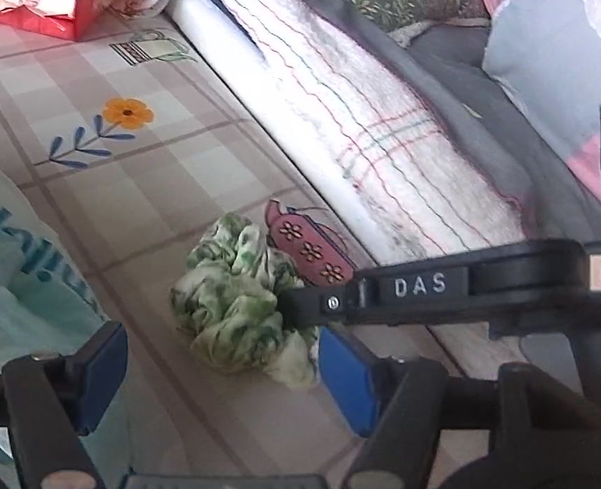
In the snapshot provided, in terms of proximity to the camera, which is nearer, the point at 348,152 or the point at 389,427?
the point at 389,427

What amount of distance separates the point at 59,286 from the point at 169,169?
16.1 cm

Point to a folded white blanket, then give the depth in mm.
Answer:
(329, 70), 366 mm

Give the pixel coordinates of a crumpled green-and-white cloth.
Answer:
(236, 293)

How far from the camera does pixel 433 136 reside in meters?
0.35

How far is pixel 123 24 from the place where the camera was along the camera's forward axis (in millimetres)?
418

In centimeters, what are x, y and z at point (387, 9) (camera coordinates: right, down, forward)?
(9.6, -24.0, 49.9)

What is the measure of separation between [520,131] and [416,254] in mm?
241

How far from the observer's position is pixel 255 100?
0.39m

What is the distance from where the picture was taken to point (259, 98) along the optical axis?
1.269ft

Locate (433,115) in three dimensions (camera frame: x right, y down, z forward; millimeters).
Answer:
(101, -94, 373)

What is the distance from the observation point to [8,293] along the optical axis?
0.460 ft

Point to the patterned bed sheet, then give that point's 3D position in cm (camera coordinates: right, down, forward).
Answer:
[50,97], at (-17.1, -10.1, 32.1)

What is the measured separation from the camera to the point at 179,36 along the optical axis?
0.43 meters

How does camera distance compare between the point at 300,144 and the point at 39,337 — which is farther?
the point at 300,144

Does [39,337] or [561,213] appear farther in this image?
[561,213]

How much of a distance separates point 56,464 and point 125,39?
41.1cm

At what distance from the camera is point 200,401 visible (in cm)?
22.3

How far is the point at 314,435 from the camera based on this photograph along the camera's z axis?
0.756ft

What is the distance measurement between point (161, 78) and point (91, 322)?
26.0cm
